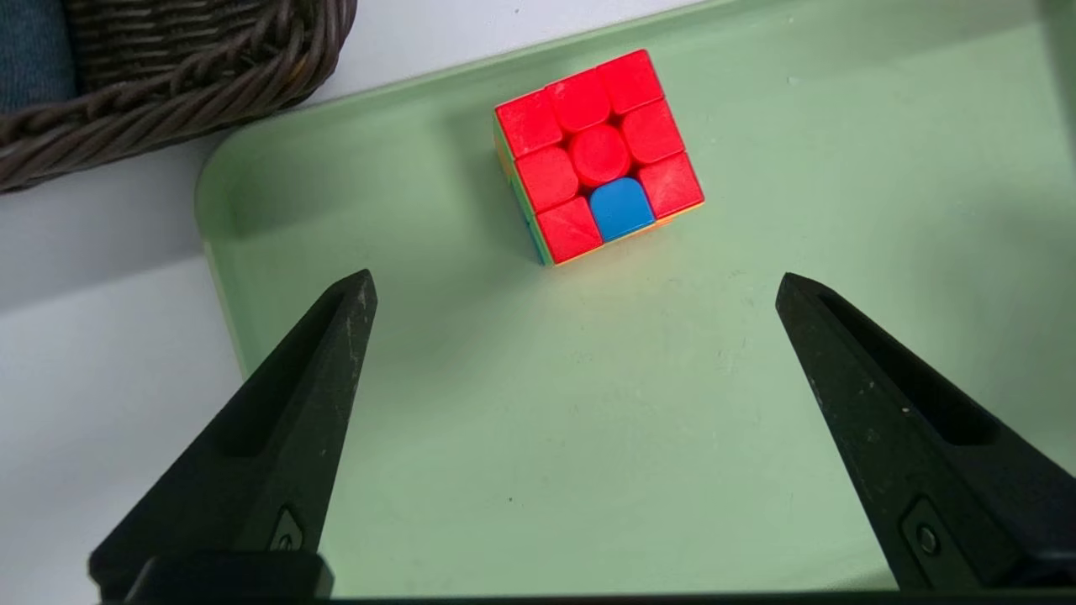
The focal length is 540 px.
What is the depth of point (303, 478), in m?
0.081
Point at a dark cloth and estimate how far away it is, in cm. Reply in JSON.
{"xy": [29, 51], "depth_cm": 18.3}
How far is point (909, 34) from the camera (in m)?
0.241
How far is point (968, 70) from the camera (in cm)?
24.2
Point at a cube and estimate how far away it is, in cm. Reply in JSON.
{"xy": [599, 153], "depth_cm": 17.8}
